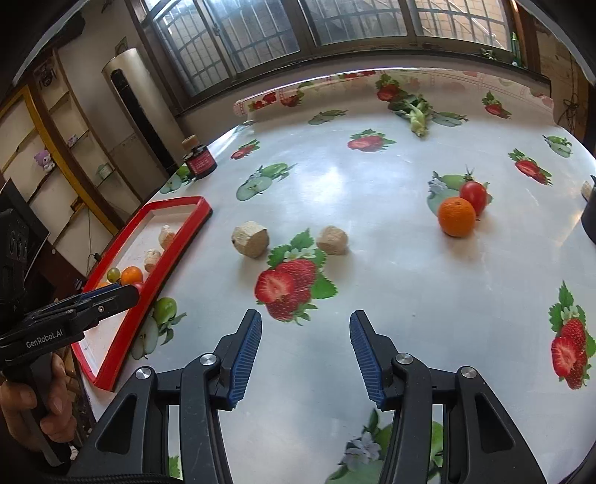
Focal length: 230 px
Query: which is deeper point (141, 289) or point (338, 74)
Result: Point (338, 74)
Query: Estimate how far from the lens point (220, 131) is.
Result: 1661 millimeters
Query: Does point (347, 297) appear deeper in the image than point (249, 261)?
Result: No
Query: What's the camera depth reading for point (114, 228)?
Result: 1580 millimeters
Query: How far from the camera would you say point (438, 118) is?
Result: 323 millimeters
